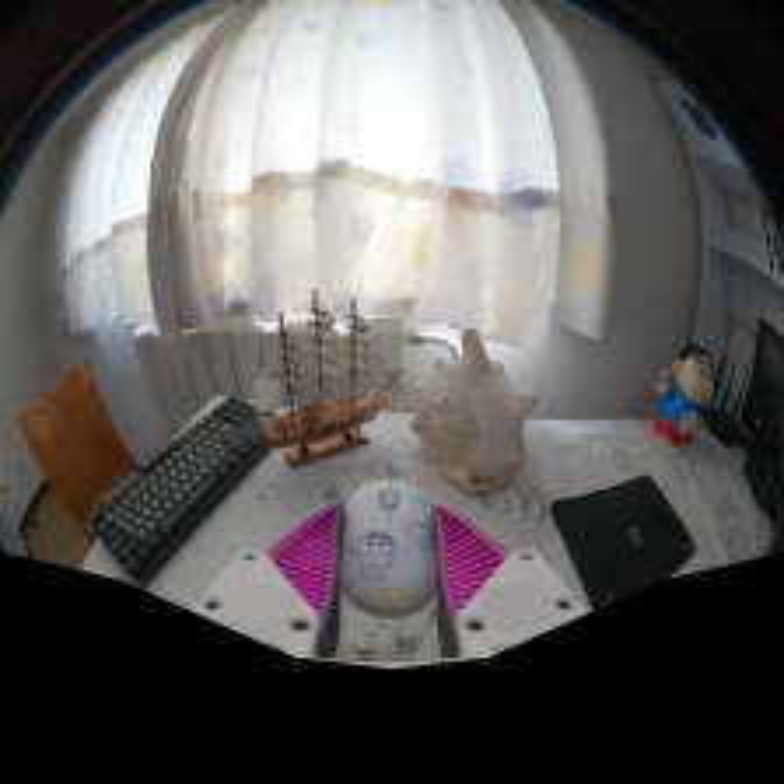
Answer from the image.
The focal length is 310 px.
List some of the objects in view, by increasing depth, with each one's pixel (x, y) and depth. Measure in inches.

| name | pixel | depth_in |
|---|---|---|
| black keyboard | [159, 505] | 10.6 |
| wooden model ship | [323, 376] | 14.9 |
| large seashell | [470, 418] | 15.2 |
| white radiator | [187, 369] | 28.4 |

